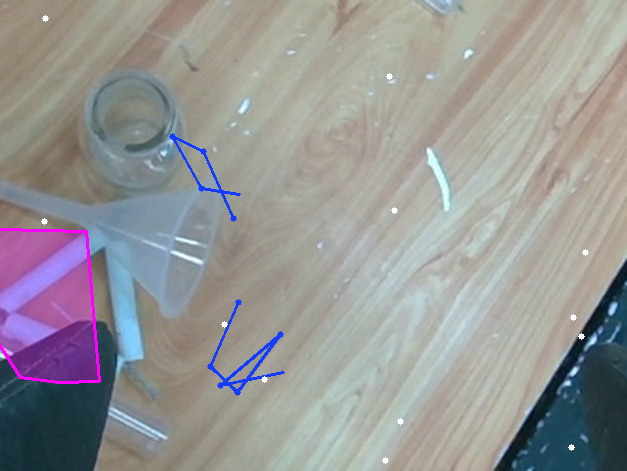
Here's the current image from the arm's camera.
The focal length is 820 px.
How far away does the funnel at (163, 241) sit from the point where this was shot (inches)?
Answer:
14.7 inches or so.
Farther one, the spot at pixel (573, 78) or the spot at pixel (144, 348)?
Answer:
The spot at pixel (573, 78) is further.
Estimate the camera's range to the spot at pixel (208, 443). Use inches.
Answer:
The camera is 15.1 inches from the spot at pixel (208, 443).
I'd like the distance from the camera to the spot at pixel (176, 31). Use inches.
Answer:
It's 16.1 inches away.
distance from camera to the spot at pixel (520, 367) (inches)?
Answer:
Roughly 16.5 inches from the viewpoint.
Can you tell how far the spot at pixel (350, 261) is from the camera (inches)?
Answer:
16.1 inches.
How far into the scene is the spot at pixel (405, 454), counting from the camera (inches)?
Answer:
Looks like 15.8 inches.
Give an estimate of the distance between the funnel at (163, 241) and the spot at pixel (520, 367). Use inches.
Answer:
roughly 7.6 inches
